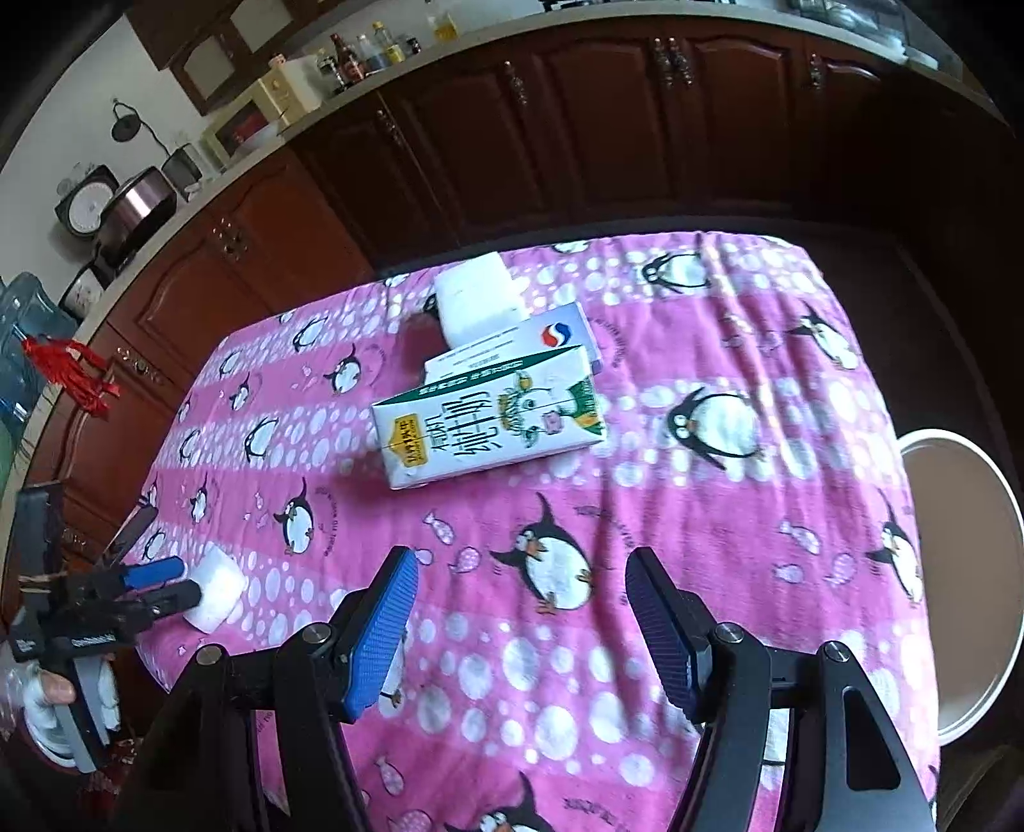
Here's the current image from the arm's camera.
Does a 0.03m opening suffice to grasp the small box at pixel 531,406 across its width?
no
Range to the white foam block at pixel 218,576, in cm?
22.4cm
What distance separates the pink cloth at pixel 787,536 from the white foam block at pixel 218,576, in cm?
35.9cm
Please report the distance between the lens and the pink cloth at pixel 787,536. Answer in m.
0.147m
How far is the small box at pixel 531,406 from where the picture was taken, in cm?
18.7cm
